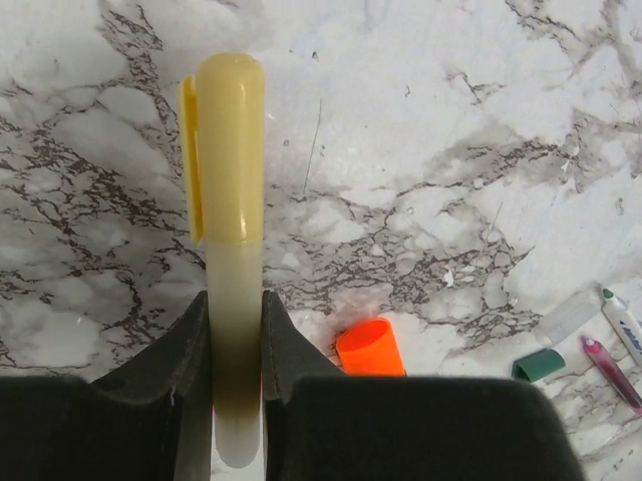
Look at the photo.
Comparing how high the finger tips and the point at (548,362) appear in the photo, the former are higher.
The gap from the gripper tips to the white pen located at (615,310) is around 26 cm.
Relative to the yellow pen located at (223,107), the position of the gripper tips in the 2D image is lower.
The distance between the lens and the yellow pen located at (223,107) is 9 cm.
